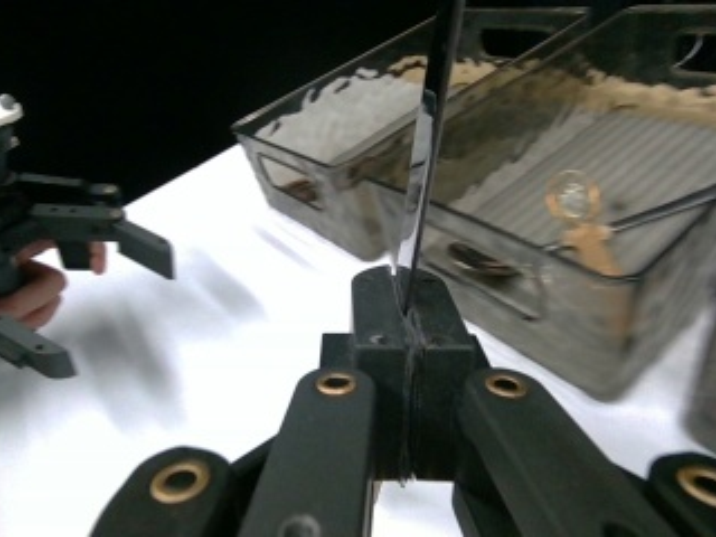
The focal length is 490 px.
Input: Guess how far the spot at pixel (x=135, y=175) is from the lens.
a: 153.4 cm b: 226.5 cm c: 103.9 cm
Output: c: 103.9 cm
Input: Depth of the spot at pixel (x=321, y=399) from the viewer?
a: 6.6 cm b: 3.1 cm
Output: a: 6.6 cm
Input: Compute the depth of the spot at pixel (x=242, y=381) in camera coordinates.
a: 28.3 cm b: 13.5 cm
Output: a: 28.3 cm
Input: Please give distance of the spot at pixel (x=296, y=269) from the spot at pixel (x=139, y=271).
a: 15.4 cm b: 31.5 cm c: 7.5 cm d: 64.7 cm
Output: a: 15.4 cm
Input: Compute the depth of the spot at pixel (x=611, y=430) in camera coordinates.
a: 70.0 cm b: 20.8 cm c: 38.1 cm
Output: b: 20.8 cm
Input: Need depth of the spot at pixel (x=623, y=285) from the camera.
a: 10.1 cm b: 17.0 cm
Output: b: 17.0 cm
